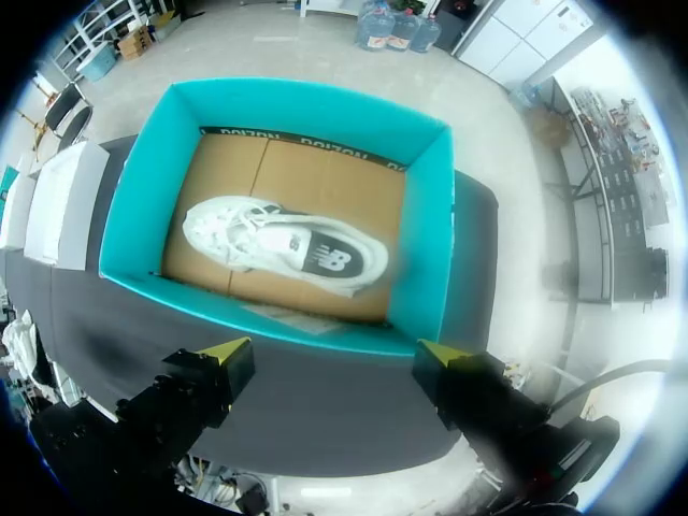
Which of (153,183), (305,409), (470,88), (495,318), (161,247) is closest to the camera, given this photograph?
(153,183)

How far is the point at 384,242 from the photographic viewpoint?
0.36 metres

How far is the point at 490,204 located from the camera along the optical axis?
1.365 feet

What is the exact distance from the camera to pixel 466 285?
1.280 feet

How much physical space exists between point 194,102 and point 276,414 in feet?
1.76

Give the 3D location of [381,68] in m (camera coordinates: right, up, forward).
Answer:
(0.107, 0.465, 0.400)

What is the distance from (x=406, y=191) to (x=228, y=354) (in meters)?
0.36

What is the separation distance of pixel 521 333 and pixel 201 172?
31.00 inches

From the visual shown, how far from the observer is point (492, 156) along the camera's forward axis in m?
0.42

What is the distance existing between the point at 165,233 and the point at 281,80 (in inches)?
11.80

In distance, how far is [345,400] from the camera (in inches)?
13.41

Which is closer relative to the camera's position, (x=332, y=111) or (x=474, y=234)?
(x=332, y=111)

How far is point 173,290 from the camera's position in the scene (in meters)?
0.24

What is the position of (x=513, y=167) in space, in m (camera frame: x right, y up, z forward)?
(0.475, 0.248, 0.437)

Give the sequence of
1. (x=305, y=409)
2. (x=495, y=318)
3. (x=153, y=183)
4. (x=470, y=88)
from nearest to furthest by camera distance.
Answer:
(x=153, y=183)
(x=305, y=409)
(x=495, y=318)
(x=470, y=88)

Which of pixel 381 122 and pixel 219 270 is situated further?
pixel 219 270

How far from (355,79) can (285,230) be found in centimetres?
40.1

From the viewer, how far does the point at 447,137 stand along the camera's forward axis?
0.24 metres

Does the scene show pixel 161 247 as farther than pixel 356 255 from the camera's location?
Yes

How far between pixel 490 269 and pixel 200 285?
553mm

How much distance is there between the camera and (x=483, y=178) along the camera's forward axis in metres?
0.42

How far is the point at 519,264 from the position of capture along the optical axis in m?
0.41

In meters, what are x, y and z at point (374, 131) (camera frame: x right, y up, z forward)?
(0.054, 0.185, 0.289)
